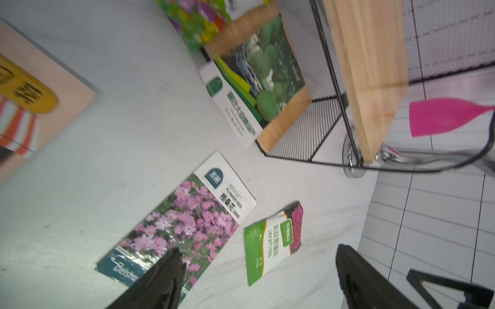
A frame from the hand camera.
The separation between the fingertips and the green packet at (272, 237) measures 273 mm.
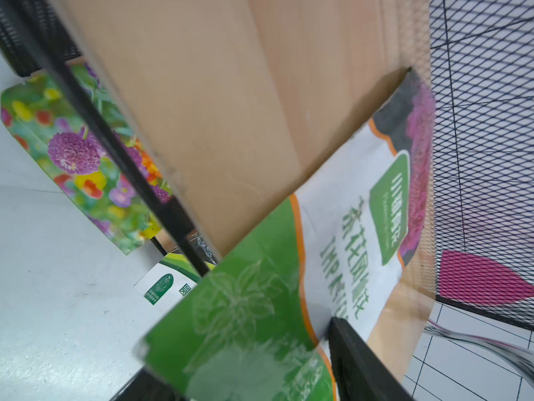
The separation between the fingertips and the green packet measures 48 mm.
